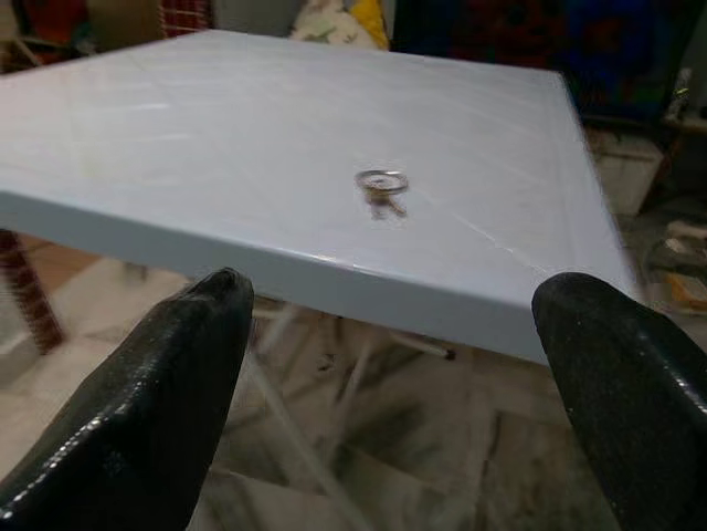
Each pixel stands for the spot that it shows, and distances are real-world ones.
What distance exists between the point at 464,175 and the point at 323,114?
214mm

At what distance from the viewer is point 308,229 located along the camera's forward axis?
0.300m

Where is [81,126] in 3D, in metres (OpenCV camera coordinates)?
(-0.283, -0.138, 0.460)

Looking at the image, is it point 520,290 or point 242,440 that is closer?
point 520,290

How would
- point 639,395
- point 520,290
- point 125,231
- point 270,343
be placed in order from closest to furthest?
1. point 639,395
2. point 520,290
3. point 125,231
4. point 270,343

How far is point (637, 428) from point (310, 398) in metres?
0.993

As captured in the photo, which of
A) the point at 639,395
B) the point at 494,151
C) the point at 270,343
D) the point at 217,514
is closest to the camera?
the point at 639,395

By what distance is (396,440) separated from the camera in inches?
36.74

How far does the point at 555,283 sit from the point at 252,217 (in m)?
0.244

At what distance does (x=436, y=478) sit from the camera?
0.873 metres

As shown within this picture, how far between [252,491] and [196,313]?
35.80 inches

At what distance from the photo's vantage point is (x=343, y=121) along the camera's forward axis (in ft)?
1.680

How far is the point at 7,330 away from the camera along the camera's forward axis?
1.007 metres

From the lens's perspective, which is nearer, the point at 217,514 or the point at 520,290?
the point at 520,290

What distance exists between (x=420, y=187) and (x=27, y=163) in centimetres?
33.4

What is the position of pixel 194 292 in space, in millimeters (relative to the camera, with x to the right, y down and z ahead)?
(-30, 6, 83)

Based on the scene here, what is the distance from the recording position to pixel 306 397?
3.318 feet

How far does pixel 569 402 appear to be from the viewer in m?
0.087

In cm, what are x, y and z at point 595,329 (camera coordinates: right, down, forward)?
(4.3, 1.2, 7.8)

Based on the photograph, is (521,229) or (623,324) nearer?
(623,324)

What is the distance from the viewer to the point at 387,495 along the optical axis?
84.8 centimetres

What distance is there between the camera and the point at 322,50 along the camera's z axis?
0.915m

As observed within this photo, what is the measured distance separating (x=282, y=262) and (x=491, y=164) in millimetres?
246
